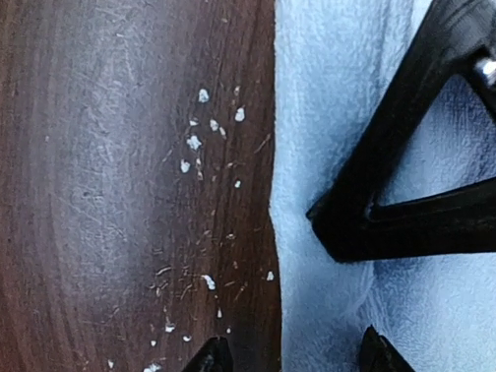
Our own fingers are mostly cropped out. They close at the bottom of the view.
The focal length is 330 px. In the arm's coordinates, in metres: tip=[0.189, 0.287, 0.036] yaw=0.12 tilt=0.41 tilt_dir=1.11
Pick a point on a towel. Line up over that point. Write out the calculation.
Towel: at (459, 314)
Spot straight below the gripper: (290, 338)
Error right in the image ≈ 0.075 m
Error up in the image ≈ -0.009 m, after correcting for the viewing angle (in raw pixels, the point is above the landing spot)
Image right, in the arm's axes = (cos(yaw), sin(yaw)) = (cos(0.12), sin(0.12)) = (0.993, 0.120)
Image up, in the arm's axes = (-sin(yaw), cos(yaw)) = (-0.120, 0.993)
Move = error right * image right + error up * image up = 0.075 * (0.993, 0.120) + (-0.009) * (-0.120, 0.993) = (0.076, 0.000) m
Target = tip + move = (0.189, 0.287) + (0.076, 0.000) = (0.265, 0.287) m
Distance to move = sqrt(0.076^2 + 0.000^2) = 0.076 m
Lined up before moving (within 0.02 m)? 0.076 >= 0.02, so no
